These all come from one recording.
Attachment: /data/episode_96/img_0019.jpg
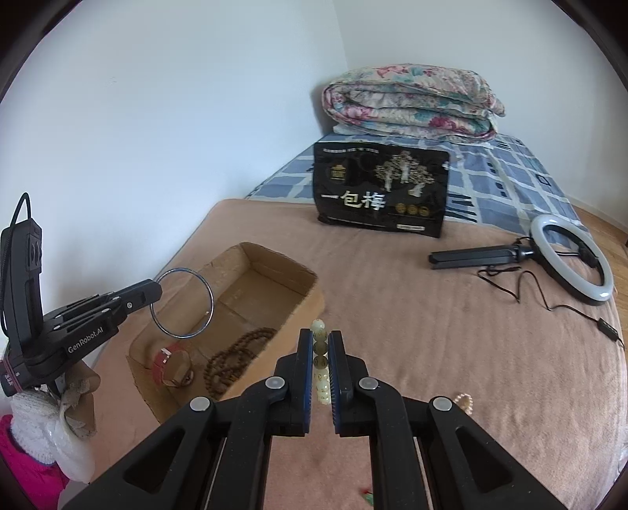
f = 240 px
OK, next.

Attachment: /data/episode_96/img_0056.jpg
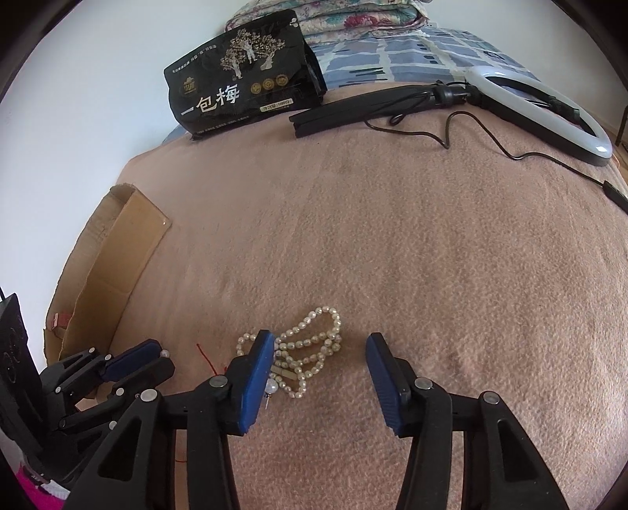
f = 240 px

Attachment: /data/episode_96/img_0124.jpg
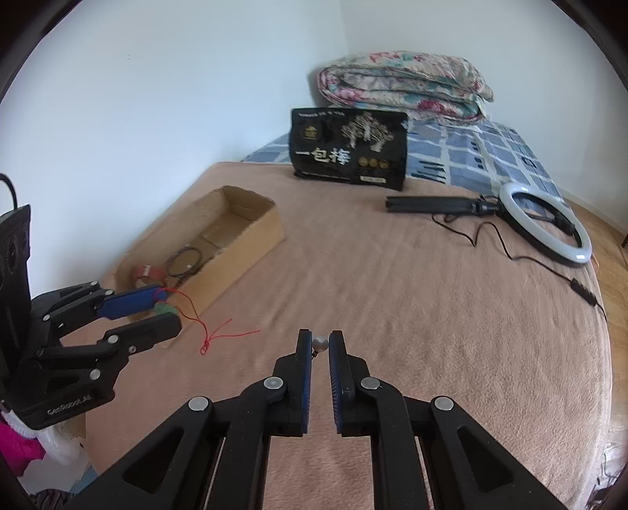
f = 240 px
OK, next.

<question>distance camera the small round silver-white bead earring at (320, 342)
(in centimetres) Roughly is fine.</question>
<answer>13 cm</answer>
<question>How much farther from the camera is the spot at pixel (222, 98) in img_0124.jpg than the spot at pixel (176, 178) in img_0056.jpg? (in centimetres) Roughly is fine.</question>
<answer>25 cm</answer>
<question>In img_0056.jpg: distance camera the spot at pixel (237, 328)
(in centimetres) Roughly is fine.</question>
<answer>15 cm</answer>
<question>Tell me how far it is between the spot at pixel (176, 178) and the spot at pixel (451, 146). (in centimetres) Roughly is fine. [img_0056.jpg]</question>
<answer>35 cm</answer>
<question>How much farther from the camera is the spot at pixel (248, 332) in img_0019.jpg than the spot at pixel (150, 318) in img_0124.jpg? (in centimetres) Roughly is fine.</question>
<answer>20 cm</answer>
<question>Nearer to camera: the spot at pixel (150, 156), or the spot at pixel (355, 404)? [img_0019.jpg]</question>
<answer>the spot at pixel (355, 404)</answer>
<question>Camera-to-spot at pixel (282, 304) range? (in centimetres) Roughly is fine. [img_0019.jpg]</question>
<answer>34 cm</answer>
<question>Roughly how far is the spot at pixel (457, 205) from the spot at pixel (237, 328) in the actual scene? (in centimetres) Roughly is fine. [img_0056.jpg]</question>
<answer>17 cm</answer>
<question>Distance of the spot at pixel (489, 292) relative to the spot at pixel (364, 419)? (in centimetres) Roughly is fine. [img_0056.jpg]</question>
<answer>10 cm</answer>
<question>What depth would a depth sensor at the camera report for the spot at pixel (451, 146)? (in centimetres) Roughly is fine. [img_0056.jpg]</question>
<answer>17 cm</answer>
